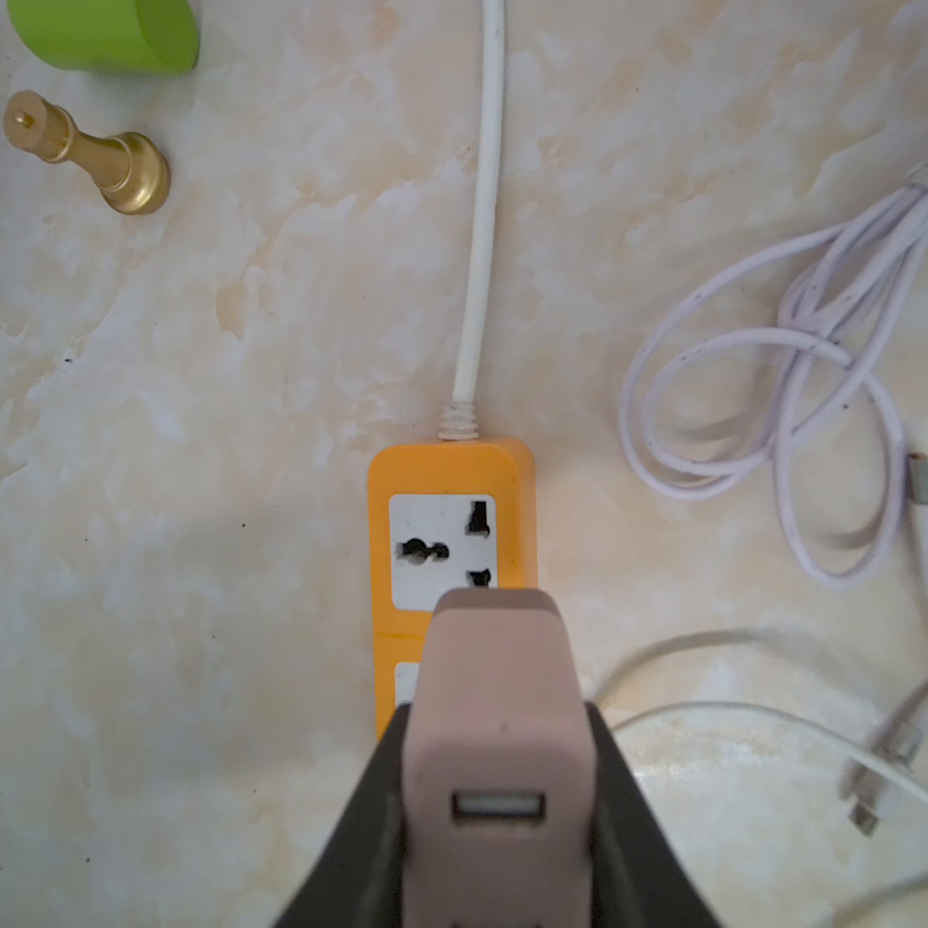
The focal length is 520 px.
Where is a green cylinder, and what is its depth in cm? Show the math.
Location: (75, 33)
Opposite edges: (20, 36), (198, 36)
Apparent size = 198 - 20 = 178 px
Actual size ≈ 6.3 cm
Distance from the camera = focal length * actual size / apparent size = 520 * 6.3 / 178 = 18.4 cm
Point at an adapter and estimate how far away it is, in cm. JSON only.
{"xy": [452, 494], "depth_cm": 14.8}
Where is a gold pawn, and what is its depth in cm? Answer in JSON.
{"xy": [127, 165], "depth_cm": 19.5}
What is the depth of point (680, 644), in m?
0.17
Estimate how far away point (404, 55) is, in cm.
18.5
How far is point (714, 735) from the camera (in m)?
0.17
